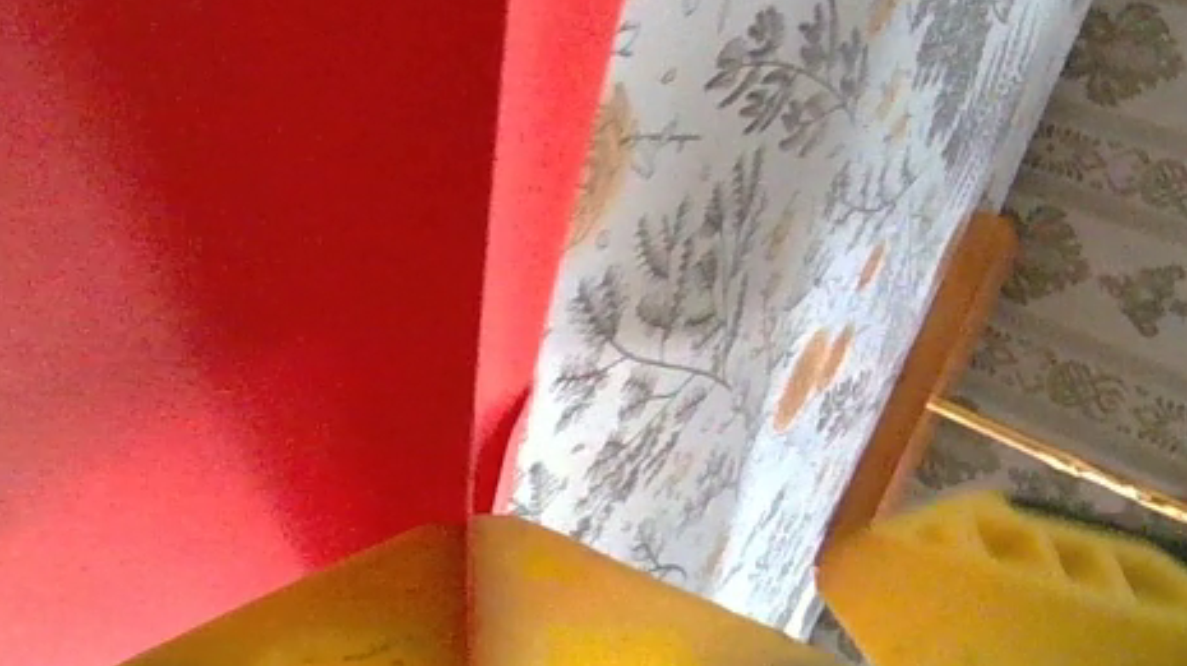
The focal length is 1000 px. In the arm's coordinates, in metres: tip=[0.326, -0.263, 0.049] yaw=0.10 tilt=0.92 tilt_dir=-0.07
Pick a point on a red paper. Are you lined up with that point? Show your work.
Red paper: at (223, 330)
Spot straight below the gripper: (269, 438)
Error right in the picture ~ -0.001 m
Error up in the picture ~ 0.015 m
Picture right, in the arm's axes = (cos(yaw), sin(yaw)) = (cos(0.10), sin(0.10)) = (0.995, 0.100)
Picture up, in the arm's axes = (-sin(yaw), cos(yaw)) = (-0.100, 0.995)
Move = error right * picture right + error up * picture up = -0.001 * (0.995, 0.100) + 0.015 * (-0.100, 0.995) = (-0.002, 0.015) m
Goal = tip + move = (0.326, -0.263) + (-0.002, 0.015) = (0.324, -0.248) m
Length of the move = sqrt((-0.002)**2 + 0.015**2) = 0.015 m
Lined up (within 0.02 m)? 0.015 < 0.02, so yes
